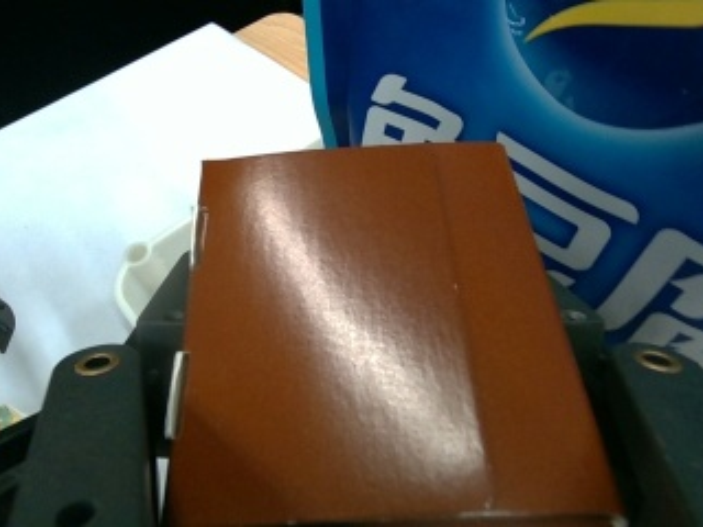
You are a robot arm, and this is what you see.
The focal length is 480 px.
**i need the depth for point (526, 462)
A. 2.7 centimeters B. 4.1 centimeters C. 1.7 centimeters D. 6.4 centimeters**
D

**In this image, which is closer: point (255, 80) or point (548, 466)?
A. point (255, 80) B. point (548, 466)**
B

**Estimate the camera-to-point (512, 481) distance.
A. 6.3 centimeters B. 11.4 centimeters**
A

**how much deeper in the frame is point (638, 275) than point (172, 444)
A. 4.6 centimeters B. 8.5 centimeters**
A

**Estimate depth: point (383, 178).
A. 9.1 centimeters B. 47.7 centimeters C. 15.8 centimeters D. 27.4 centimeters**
A

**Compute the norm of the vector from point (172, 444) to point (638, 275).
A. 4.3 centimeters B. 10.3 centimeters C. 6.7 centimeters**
B

